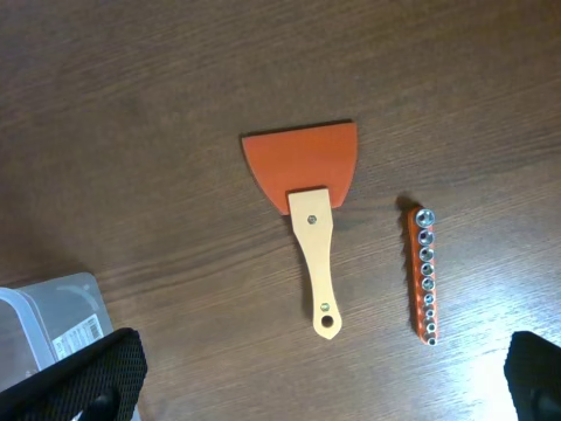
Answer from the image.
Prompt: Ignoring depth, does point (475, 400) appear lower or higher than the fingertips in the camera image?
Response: Lower

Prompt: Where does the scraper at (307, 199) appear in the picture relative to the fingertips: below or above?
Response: Above

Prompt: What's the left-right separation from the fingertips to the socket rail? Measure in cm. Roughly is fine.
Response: Right: 9 cm

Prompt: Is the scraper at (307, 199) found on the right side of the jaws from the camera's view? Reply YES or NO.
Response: NO

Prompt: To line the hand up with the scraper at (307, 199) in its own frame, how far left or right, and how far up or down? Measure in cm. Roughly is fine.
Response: Left: 1 cm, down: 5 cm

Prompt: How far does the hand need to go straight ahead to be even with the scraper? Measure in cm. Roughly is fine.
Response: 22 cm

